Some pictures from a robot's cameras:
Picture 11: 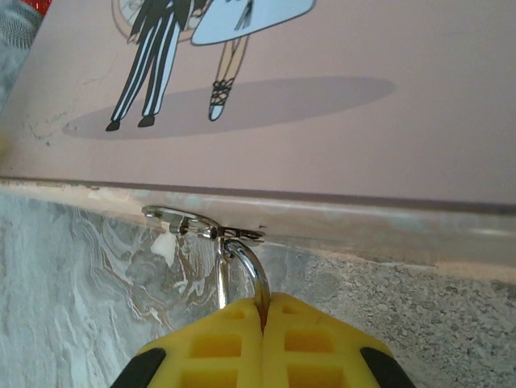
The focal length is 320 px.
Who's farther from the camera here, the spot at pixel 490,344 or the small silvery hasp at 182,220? spot at pixel 490,344
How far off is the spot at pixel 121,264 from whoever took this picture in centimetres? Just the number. 19.7
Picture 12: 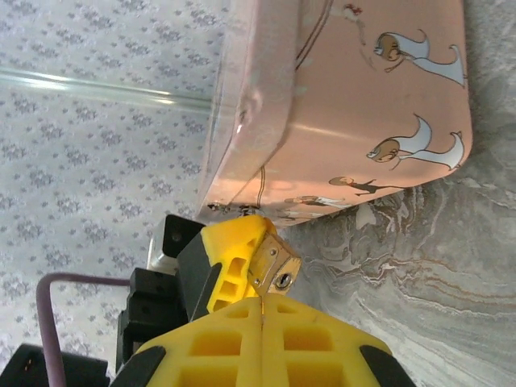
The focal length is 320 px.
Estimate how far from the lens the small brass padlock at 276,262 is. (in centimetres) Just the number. 16.1
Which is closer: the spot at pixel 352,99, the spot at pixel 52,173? spot at pixel 352,99
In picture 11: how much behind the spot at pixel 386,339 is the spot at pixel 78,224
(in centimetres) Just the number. 12.1
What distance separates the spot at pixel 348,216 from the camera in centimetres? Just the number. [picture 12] 21.8
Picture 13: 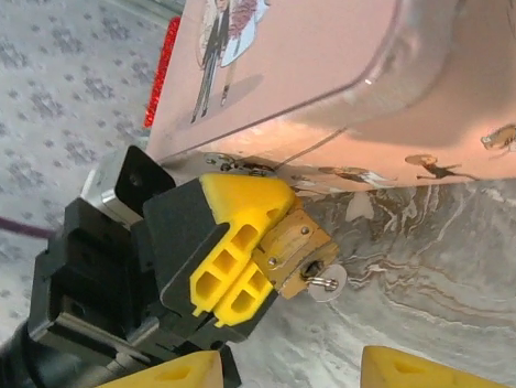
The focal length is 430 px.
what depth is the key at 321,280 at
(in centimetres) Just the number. 15.8
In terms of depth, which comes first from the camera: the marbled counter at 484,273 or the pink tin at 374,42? pink tin
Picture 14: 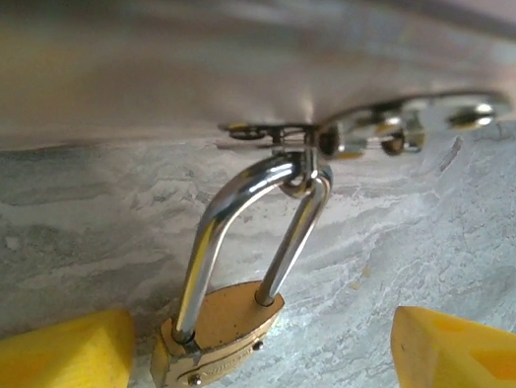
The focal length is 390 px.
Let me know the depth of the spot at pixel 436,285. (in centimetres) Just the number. 17.5
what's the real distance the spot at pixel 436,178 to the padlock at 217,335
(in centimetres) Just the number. 13.0
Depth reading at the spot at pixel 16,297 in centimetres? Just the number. 8.3
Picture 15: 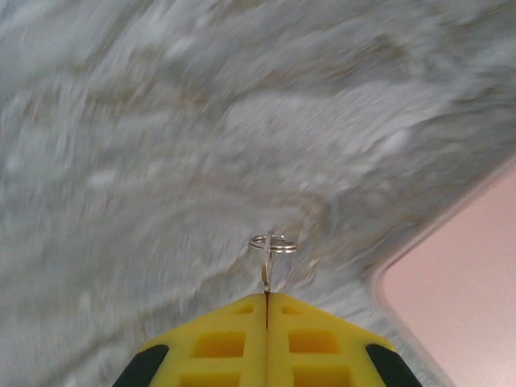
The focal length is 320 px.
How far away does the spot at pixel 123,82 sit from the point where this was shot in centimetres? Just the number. 32.4
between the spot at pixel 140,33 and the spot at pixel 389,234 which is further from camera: spot at pixel 140,33
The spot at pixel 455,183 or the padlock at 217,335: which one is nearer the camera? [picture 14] padlock at 217,335
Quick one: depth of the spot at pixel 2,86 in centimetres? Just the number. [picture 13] 67.9
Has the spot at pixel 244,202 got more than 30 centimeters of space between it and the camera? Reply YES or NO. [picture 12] NO.
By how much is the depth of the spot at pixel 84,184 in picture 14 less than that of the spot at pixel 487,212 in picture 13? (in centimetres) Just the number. 6.9
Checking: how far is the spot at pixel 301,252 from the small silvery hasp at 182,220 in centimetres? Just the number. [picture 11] 7.9
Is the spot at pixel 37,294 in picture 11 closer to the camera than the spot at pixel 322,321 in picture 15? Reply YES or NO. NO.
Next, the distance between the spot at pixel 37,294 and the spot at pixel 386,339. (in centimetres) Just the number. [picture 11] 24.4
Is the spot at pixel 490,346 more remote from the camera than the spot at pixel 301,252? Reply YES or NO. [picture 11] NO.
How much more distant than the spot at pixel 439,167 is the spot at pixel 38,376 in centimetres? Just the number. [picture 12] 7.5
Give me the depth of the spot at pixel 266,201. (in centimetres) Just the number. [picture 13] 18.0
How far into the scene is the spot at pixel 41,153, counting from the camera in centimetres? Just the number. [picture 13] 69.0
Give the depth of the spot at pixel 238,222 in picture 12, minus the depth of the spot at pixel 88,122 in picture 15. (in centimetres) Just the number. -13.7
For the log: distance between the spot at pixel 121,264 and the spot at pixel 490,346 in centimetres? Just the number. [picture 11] 18.7
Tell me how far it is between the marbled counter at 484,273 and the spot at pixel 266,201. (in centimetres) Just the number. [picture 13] 8.9
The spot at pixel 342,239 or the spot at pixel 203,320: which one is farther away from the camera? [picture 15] spot at pixel 342,239
